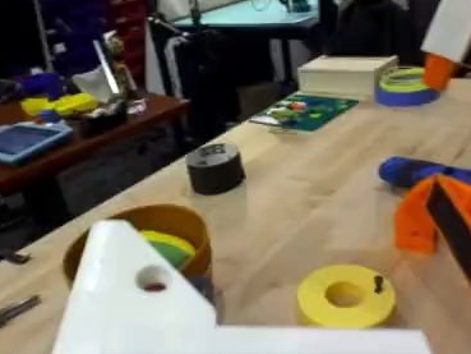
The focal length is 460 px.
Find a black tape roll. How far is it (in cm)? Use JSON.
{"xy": [213, 161], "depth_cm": 69.9}
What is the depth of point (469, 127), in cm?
74.2
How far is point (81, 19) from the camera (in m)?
3.194
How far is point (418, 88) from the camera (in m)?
0.864
